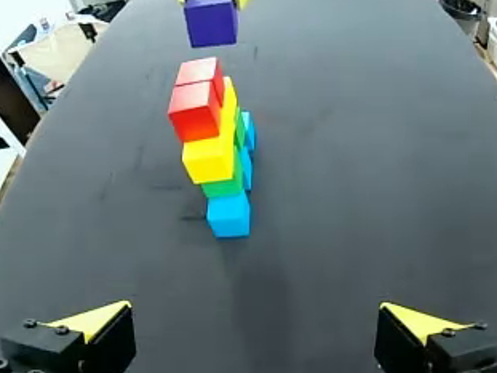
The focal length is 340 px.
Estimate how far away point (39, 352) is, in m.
0.057
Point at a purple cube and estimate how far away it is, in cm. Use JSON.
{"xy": [211, 13], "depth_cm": 18.6}
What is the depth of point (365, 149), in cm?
32.5
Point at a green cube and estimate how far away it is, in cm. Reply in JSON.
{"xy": [229, 186], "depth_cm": 26.4}
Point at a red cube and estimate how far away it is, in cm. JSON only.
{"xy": [194, 112], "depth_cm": 22.1}
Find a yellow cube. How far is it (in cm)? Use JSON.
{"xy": [208, 157], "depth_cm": 23.2}
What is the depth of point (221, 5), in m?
0.183
